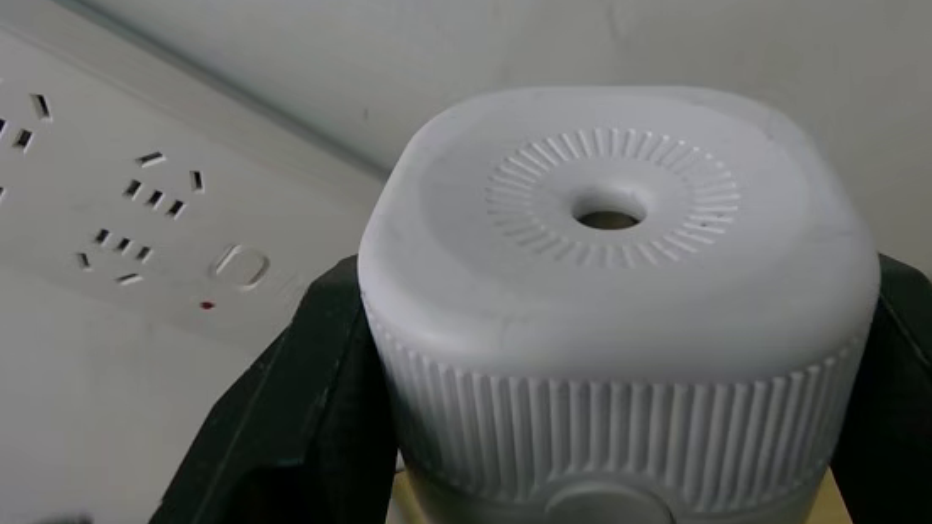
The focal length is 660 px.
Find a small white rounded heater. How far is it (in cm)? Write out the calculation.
Pixel: (618, 281)
Edges: (376, 339), (863, 339)
Size in pixels = 863 - 376 = 487 px
Physical size ~ 4.9 cm
Distance from the camera = focal length * physical size / size in pixels = 660 * 4.9 / 487 = 6.6 cm
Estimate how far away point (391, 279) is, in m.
0.066
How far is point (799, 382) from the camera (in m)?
0.061
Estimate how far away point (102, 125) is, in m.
0.206
